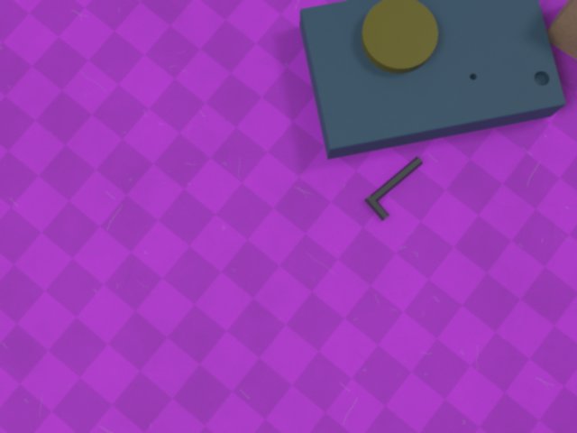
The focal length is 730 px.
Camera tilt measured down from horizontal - 81°
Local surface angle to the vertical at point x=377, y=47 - 90°
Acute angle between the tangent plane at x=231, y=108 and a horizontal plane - 0°
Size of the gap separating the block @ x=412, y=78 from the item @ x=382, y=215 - 1 centimetre
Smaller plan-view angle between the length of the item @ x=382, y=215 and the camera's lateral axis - 40°
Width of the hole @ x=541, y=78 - 1 centimetre
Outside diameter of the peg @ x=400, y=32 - 4 centimetres
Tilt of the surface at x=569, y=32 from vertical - 0°
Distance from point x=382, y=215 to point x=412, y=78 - 8 centimetres
